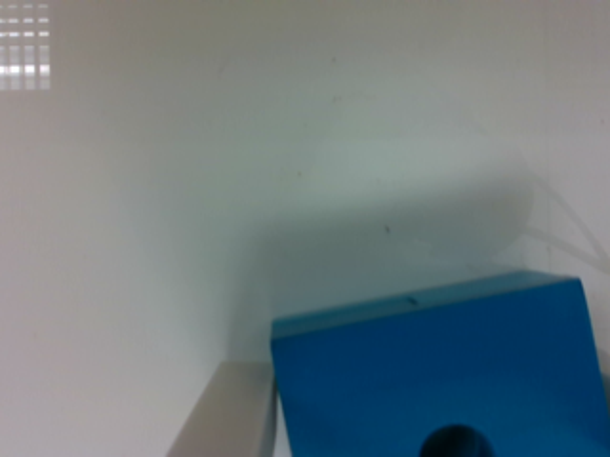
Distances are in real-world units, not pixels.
Pixel x=342, y=71 and pixel x=54, y=138 are 2.4 ft apart.
The distance between the lens and pixel x=54, y=73 is 4.8 ft.
The camera sees pixel x=54, y=138 at a depth of 4.8 ft.
The actual distance between pixel x=591, y=233 and pixel x=54, y=73 is close to 4.7 ft.
From the viewpoint of this photo, pixel x=342, y=71 is 4.9 ft away.
Between pixel x=584, y=155 and pixel x=330, y=412, the more distant from the lens is pixel x=584, y=155.
